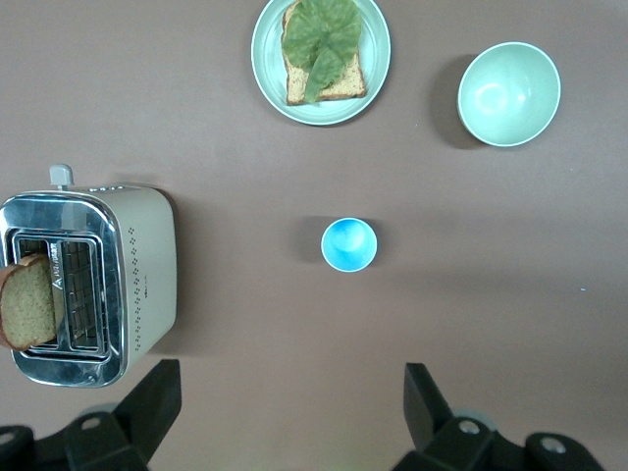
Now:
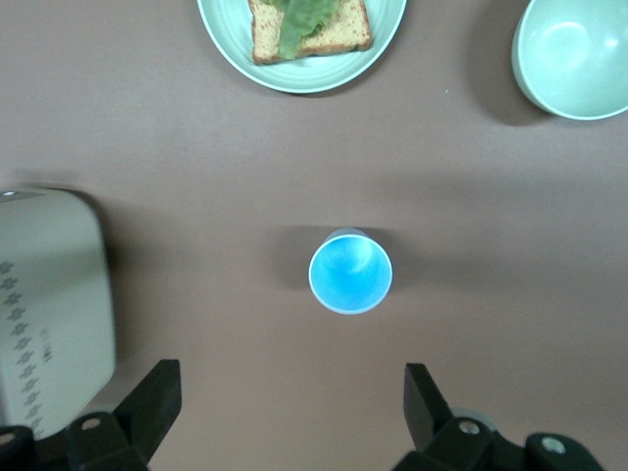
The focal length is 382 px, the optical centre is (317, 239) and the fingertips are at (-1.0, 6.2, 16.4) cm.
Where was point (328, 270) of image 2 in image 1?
[334, 242]
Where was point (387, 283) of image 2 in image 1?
[373, 251]
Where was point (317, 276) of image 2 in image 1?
[326, 246]
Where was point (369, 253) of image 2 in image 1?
[362, 231]
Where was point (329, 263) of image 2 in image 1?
[335, 237]
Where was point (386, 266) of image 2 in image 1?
[373, 240]
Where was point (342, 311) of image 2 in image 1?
[343, 270]
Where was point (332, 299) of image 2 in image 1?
[336, 262]
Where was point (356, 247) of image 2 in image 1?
[353, 227]
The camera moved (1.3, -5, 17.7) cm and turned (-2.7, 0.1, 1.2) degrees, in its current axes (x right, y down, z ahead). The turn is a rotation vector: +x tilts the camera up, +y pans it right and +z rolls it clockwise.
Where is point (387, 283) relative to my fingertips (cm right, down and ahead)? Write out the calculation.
Same point in image 1: (373, 251)
Lens distortion: small
With the camera's turn undone = (373, 251) rotated by (2.7, -0.1, -1.2) degrees = (372, 232)
Parallax in y = 232 − 283 = -51 px
Pixels from centre = 232 − 239 = -7 px
Depth = (focal length × move down − pixels from centre × move ahead) / parallax = (382 × (-5) − (-7) × 17.7) / (-51) = (-1910 − (-123.9)) / (-51) = -1786.1 / (-51) = 35.0 cm
Right of the camera = (x − centre x) × depth / focal length = (387 − 317) × 35.0 / 382 = 6.4 cm
Down from the camera = (y − centre y) × depth / focal length = (283 − 239) × 35.0 / 382 = 4.0 cm
From the fingertips = (right, down, depth) − fingertips = (6.4, 4.0, 35.0) − (-1.0, 6.2, 16.4) = (7.4, -2.2, 18.6) cm
Would closing now pinch that exact spot? no
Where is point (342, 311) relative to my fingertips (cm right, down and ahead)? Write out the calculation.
Same point in image 1: (343, 270)
Lens distortion: small
With the camera's turn undone = (343, 270) rotated by (2.7, -0.1, -1.2) degrees = (343, 251)
Parallax in y = 251 − 311 = -60 px
Pixels from centre = 251 − 239 = 12 px
Depth = (focal length × move down − pixels from centre × move ahead) / parallax = (382 × (-5) − 12 × 17.7) / (-60) = (-1910 − 212.4) / (-60) = -2122.4 / (-60) = 35.4 cm
Right of the camera = (x − centre x) × depth / focal length = (342 − 317) × 35.4 / 382 = 2.3 cm
Down from the camera = (y − centre y) × depth / focal length = (311 − 239) × 35.4 / 382 = 6.7 cm
From the fingertips = (right, down, depth) − fingertips = (2.3, 6.7, 35.4) − (-1.0, 6.2, 16.4) = (3.3, 0.5, 19.0) cm
Would closing now pinch that exact spot? no
